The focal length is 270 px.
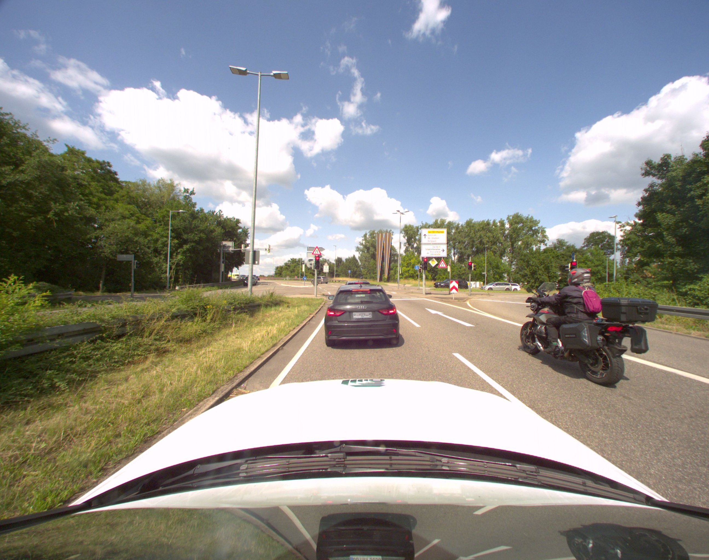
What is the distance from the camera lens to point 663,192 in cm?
2168

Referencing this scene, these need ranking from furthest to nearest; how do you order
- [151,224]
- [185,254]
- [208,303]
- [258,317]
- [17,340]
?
[151,224] → [185,254] → [258,317] → [208,303] → [17,340]

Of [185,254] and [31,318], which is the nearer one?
[31,318]

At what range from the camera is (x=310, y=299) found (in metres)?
18.4

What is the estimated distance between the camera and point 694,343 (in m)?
6.71

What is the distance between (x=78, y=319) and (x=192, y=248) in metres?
32.3

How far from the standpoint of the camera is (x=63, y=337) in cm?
362

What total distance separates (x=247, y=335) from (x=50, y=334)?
11.2 ft

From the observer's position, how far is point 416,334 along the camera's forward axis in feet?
23.9

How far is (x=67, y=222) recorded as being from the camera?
15.3m

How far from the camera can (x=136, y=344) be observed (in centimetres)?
431

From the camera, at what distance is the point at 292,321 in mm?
8706

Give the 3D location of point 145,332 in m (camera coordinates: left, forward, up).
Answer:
(3.95, 4.89, -0.99)

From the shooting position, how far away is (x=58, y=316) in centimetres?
391

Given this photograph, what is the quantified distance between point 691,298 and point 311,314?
19.6 meters

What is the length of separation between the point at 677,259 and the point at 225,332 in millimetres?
26122

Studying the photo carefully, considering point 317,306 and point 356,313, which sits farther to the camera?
point 317,306

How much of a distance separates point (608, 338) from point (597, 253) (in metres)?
86.5

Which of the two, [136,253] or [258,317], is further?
[136,253]

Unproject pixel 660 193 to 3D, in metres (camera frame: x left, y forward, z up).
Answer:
(-23.33, 20.56, 6.51)

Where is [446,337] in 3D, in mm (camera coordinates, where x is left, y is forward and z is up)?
(-2267, 6904, -1504)

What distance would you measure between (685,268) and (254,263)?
25.7 metres

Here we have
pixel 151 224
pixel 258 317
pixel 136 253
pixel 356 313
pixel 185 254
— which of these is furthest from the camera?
pixel 151 224
